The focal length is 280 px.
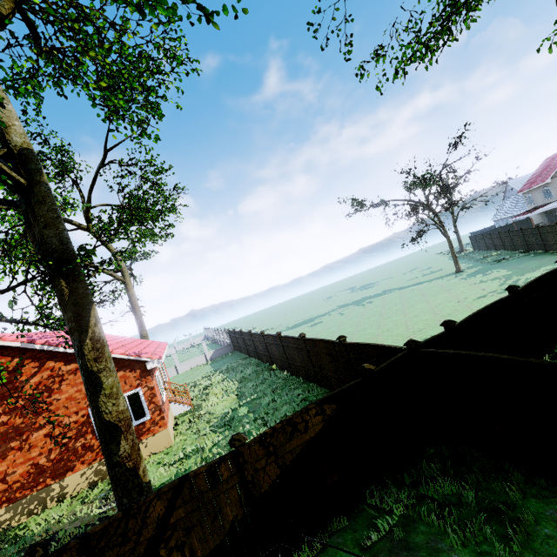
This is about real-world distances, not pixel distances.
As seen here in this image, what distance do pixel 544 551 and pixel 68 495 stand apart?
14.4m

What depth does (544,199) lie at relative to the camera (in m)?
36.8

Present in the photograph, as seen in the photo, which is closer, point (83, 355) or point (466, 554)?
point (466, 554)

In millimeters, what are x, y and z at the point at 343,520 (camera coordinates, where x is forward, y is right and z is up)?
(5672, 1320, -4919)

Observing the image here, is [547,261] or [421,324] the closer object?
[421,324]

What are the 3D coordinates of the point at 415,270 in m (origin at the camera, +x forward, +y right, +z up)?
(50.03, 24.62, 1.49)

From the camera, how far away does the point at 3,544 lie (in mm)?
9008

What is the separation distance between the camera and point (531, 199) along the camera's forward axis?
131 feet

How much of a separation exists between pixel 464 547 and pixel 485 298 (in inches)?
660

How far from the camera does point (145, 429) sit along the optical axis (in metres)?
12.0

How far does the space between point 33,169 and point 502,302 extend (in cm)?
1384

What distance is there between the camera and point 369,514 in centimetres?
561

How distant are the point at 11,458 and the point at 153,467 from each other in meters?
5.14

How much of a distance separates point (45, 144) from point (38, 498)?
33802 millimetres

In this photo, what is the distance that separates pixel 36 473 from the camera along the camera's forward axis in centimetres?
1053

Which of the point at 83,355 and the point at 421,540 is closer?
the point at 421,540

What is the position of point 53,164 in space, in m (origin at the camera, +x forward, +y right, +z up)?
(29.02, -23.44, 11.83)

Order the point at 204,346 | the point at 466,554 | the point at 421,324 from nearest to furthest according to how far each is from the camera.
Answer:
the point at 466,554 < the point at 421,324 < the point at 204,346

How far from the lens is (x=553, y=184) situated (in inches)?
1348

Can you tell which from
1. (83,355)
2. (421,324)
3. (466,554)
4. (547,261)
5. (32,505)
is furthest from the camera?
(547,261)

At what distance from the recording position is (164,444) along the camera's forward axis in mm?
12102

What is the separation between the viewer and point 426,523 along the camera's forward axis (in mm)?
5039

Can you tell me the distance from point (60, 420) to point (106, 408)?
6015 mm
